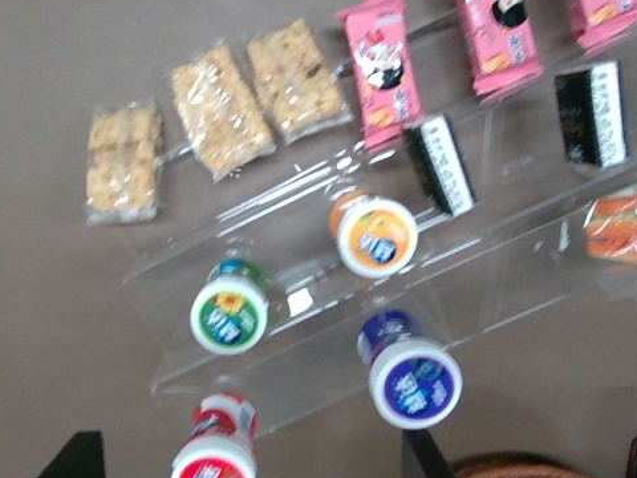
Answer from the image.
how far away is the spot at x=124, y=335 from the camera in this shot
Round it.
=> 53 cm
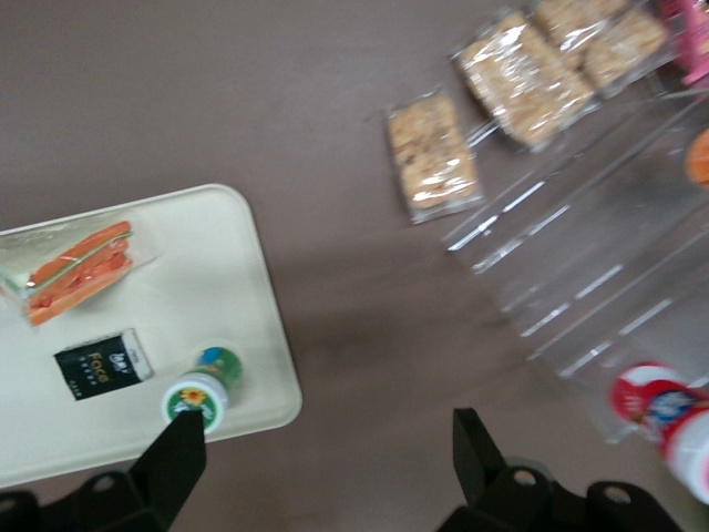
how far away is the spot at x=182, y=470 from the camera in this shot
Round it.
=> 12 cm
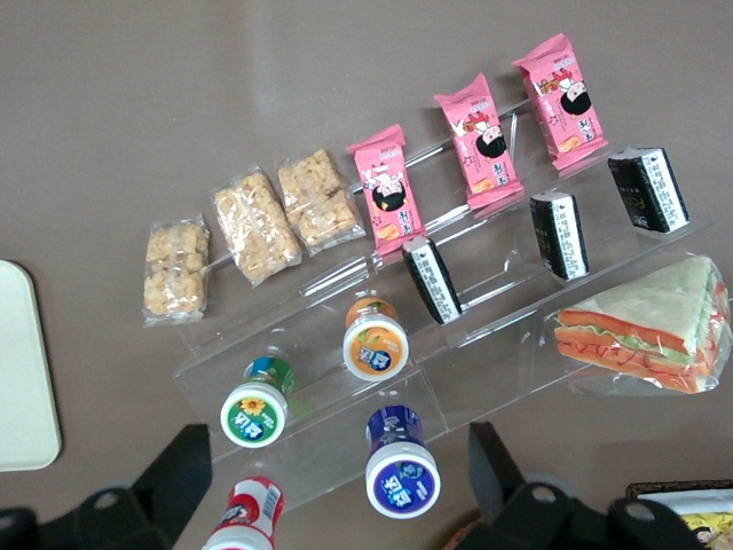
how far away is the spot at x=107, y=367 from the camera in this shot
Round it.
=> 54 cm
